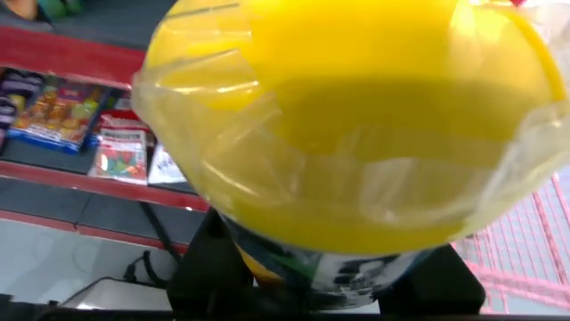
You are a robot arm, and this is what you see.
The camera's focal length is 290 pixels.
(1) Which is closer to where the photo was taken from, the spot at column 83, row 131 or the spot at column 138, row 257?
Solution: the spot at column 83, row 131
(2) Which is closer to where the photo was taken from, the spot at column 165, row 169 or the spot at column 156, row 258?
Solution: the spot at column 165, row 169
(3) What's the depth to the spot at column 167, row 254?
Solution: 1016 mm
(4) Camera distance of the spot at column 158, row 267?
Solution: 1006 mm
(5) Q: distance between the spot at column 167, row 254 and the spot at column 51, row 199?
Solution: 440 mm
(6) Is the spot at column 51, row 199 less than 2000 mm away from where the picture was taken?
Solution: yes
